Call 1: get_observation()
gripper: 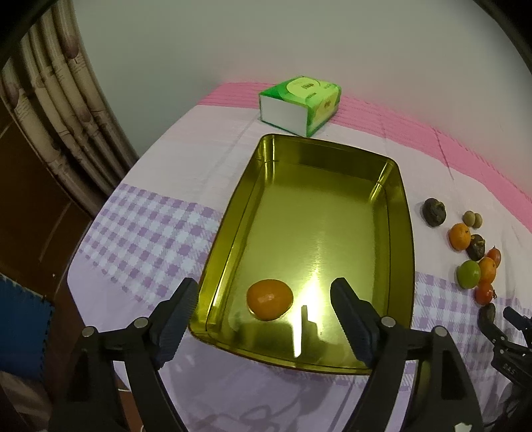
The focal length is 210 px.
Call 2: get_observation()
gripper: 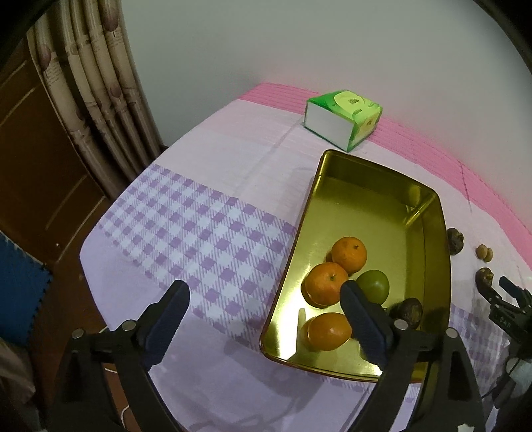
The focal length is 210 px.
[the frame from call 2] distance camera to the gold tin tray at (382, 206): 24.7 cm
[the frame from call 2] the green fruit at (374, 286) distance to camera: 16.3 cm
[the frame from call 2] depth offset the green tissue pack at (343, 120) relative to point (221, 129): -6.9 cm
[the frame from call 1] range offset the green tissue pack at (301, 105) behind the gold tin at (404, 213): 8.3 cm
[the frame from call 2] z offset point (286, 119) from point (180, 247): 13.4 cm
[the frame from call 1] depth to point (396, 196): 20.4 cm
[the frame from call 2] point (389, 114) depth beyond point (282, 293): 18.2 cm
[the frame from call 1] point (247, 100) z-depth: 38.9 cm
